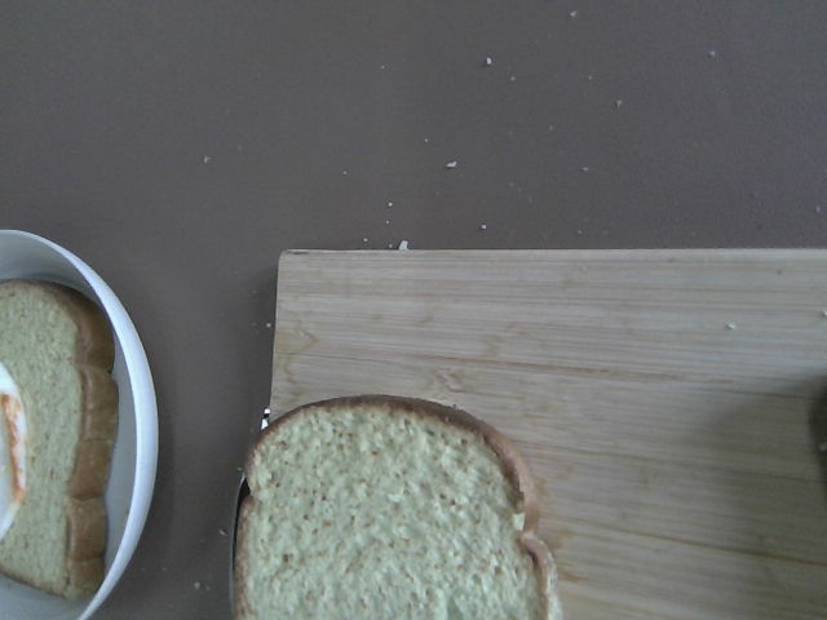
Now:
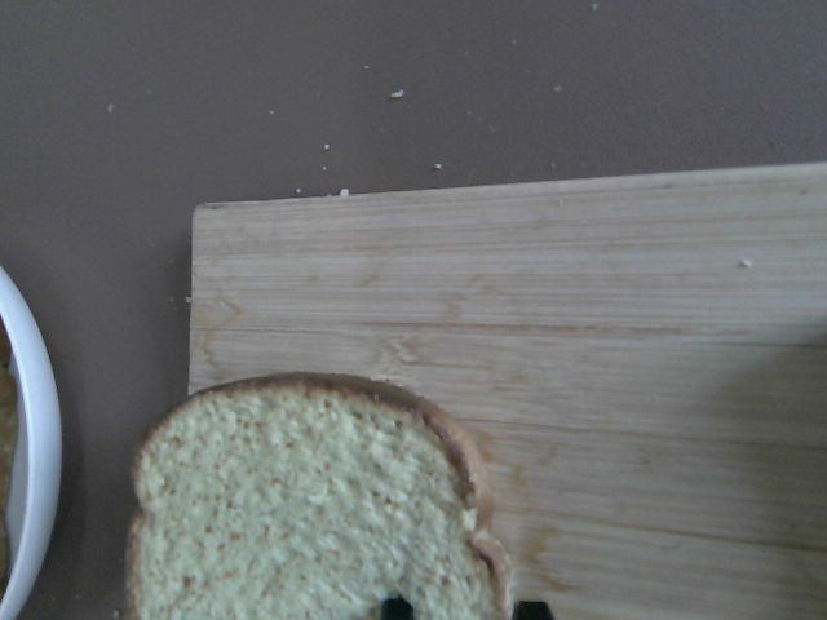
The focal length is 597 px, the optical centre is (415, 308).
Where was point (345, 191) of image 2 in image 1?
[405, 243]
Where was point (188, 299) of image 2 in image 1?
[269, 325]
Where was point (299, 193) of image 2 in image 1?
[366, 242]
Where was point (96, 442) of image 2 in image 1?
[185, 440]
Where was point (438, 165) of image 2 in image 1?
[484, 226]
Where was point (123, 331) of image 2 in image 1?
[211, 348]
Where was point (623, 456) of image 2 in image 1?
[627, 475]
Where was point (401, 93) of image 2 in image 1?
[454, 164]
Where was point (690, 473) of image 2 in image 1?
[680, 492]
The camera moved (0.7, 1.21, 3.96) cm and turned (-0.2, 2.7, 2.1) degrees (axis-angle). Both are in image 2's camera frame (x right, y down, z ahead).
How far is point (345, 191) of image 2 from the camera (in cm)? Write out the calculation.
In image 1: (405, 243)
Lens distortion: small
With the camera's turn undone = (405, 243) rotated by (0.2, -2.7, -2.1) degrees = (374, 242)
Shift in y = 242 - 191 = 51 px
Pixels from centre = 242 - 308 = -66 px
Depth = (focal length * move down - pixels from centre * move ahead) / shift = (597 * 1.21 - (-66) * 3.96) / 51 = (722.37 - (-261.36)) / 51 = 983.73 / 51 = 19.3 cm
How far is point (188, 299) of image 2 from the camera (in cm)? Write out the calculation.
In image 1: (269, 325)
Lens distortion: small
With the camera's turn undone = (269, 325) rotated by (0.2, -2.7, -2.1) degrees = (240, 329)
Shift in x = 240 - 188 = 52 px
Pixels from centre = 240 - 415 = -175 px
Depth = (focal length * move right - pixels from centre * move ahead) / shift = (597 * 0.7 - (-175) * 3.96) / 52 = (417.9 - (-693)) / 52 = 1110.9 / 52 = 21.4 cm
